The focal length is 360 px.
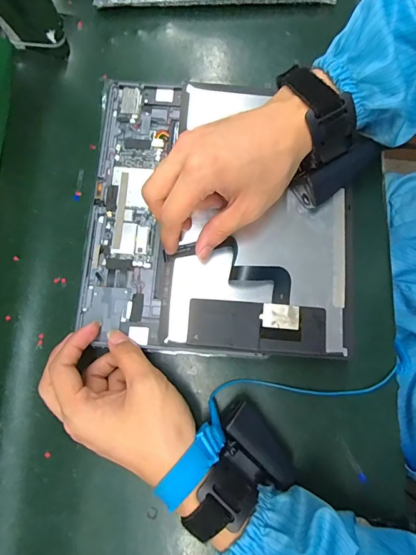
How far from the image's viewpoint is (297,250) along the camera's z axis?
0.321 metres

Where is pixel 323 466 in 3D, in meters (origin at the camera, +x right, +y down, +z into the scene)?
(0.102, 0.167, 0.321)

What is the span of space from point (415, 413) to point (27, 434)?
417 mm

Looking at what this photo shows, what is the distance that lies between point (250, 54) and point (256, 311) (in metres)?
0.294

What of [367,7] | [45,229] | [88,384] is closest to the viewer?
[367,7]

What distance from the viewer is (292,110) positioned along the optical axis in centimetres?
26.9

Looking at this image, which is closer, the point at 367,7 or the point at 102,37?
the point at 367,7

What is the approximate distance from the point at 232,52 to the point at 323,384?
36.4cm

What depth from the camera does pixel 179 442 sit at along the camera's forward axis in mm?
253

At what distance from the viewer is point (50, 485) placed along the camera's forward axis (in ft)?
1.048

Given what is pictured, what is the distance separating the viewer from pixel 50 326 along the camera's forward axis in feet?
1.133

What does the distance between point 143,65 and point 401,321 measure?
0.415 meters

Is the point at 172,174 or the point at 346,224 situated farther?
the point at 346,224

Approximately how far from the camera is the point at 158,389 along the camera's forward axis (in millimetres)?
263

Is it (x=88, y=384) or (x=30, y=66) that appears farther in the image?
(x=30, y=66)

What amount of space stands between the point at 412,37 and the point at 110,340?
0.318 m

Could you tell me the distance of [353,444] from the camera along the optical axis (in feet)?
1.057

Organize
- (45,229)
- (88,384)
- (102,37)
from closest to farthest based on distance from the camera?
(88,384) < (45,229) < (102,37)

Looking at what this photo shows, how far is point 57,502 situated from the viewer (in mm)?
321

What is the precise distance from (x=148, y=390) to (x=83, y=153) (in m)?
0.257

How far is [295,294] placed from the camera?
0.313m

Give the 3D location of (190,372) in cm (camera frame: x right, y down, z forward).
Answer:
(-1.6, 8.8, 33.6)

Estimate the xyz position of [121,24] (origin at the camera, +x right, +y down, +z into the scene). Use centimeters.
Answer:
(-9.8, -28.6, 41.0)
